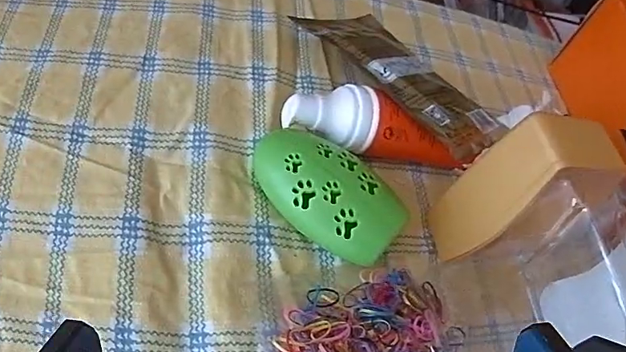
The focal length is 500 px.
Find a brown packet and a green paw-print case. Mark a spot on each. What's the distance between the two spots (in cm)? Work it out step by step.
Brown packet: at (459, 121), depth ~ 24.6 cm
Green paw-print case: at (321, 186), depth ~ 20.5 cm
Gap in the image plane ~ 8.0 cm
Depth gap = 24.6 - 20.5 = 4.1 cm
Straight-line distance = sqrt(gap in the image plane**2 + depth gap**2) = sqrt(8.0**2 + 4.1**2) = 9.0 cm
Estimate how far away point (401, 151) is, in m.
0.238
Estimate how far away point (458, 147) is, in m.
0.226
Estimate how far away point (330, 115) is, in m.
0.226
